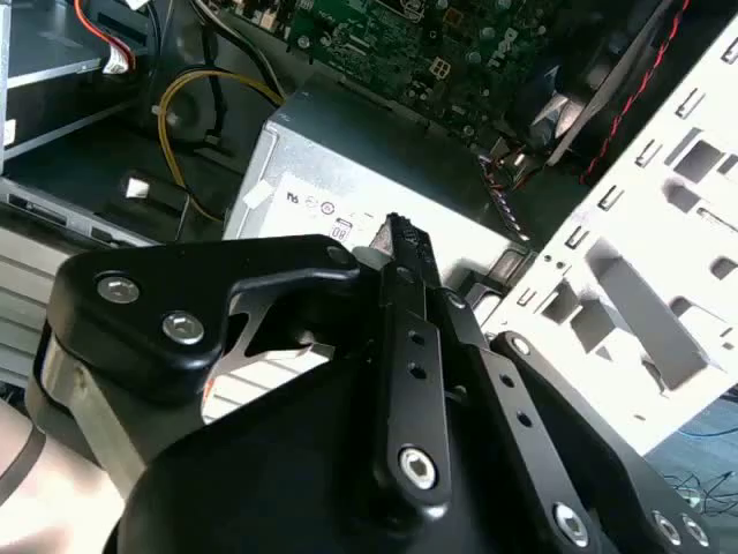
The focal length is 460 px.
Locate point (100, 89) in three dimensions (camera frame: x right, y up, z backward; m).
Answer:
(-0.165, 0.114, -0.280)

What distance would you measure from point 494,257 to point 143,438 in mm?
191

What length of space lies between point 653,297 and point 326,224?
10.82 inches

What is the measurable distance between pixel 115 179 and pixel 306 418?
0.887 feet

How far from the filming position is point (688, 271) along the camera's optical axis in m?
0.399

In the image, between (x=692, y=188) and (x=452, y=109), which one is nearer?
(x=452, y=109)

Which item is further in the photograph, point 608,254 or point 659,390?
point 659,390

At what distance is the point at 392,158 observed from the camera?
0.793 feet

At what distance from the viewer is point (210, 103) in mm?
347

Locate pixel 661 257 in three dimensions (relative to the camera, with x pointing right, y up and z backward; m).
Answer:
(0.256, 0.013, -0.394)

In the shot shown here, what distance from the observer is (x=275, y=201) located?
0.219 meters

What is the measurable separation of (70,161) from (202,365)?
26.8 cm

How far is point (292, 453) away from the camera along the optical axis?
0.219 feet

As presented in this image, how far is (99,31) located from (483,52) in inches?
9.31

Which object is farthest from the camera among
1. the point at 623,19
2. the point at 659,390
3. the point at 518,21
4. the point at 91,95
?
the point at 659,390

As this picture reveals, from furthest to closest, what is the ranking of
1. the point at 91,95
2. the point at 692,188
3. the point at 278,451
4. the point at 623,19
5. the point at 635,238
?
the point at 635,238 > the point at 692,188 > the point at 91,95 > the point at 623,19 > the point at 278,451

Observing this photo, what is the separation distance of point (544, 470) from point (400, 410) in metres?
0.026

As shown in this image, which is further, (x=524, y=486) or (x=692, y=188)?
(x=692, y=188)

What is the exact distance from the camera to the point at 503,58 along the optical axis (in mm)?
311

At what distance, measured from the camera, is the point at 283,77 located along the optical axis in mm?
334

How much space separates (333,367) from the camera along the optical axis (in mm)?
88

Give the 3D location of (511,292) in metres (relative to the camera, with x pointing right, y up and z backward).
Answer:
(0.070, -0.009, -0.224)

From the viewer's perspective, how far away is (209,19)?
0.990 feet
